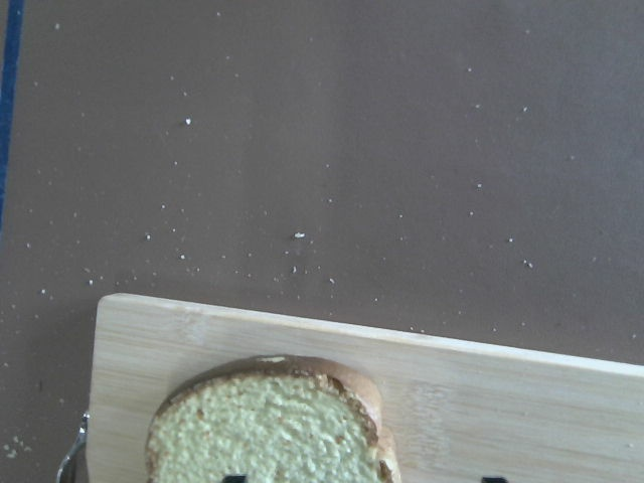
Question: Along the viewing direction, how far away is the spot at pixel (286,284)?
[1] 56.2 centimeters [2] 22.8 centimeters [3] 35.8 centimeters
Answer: 2

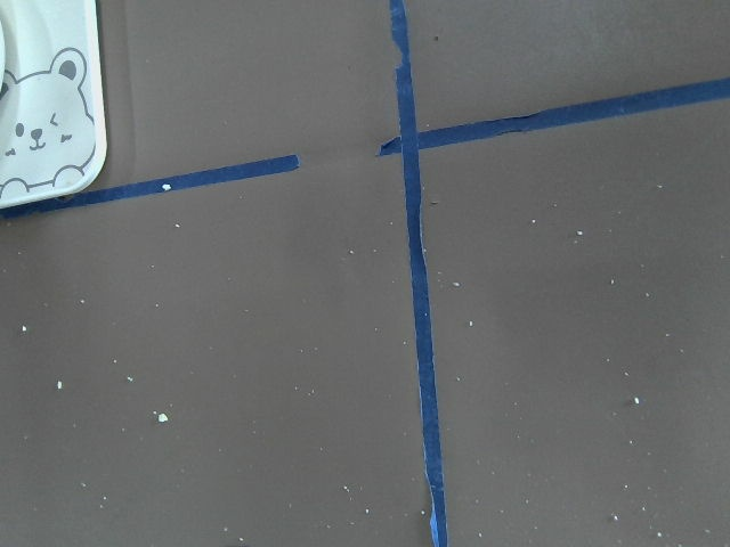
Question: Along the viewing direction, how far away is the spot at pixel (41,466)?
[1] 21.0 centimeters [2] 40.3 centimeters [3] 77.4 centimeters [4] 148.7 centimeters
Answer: 2

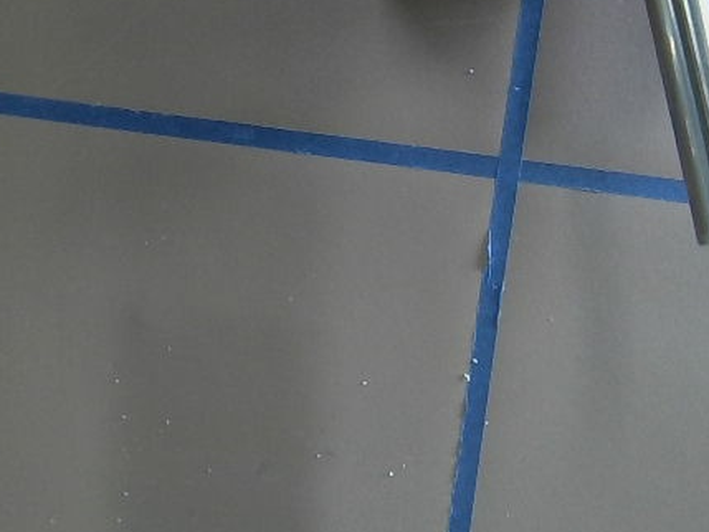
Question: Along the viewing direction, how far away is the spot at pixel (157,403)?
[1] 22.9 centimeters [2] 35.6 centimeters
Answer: 2

